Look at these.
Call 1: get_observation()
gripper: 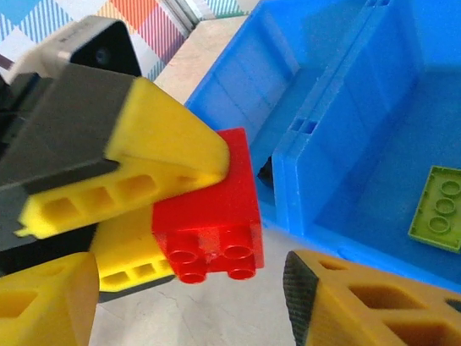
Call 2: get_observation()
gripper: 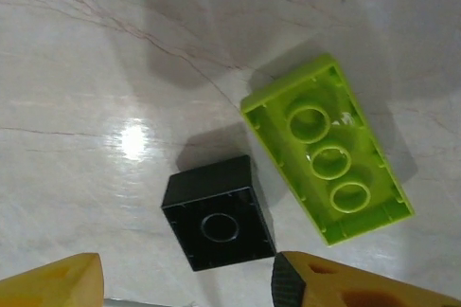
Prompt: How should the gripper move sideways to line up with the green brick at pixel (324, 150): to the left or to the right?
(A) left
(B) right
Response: B

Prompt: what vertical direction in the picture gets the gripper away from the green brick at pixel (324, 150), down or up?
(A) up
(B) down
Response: B

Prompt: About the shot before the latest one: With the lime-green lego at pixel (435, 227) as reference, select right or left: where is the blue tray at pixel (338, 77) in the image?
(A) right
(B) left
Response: B

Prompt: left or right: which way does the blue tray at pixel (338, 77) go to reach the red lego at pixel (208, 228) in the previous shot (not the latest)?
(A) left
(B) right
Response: A

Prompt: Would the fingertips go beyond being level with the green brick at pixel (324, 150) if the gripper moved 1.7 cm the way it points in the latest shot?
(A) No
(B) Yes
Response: A

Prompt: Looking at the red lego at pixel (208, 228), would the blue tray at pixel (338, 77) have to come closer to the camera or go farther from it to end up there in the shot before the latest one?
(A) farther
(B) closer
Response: B

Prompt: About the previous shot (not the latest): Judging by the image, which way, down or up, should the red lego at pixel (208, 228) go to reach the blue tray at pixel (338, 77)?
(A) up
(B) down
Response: A

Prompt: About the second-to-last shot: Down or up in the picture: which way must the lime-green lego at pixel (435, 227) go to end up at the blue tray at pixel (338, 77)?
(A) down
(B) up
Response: B

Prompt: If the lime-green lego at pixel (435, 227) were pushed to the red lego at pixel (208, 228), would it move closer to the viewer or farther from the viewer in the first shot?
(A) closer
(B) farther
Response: A

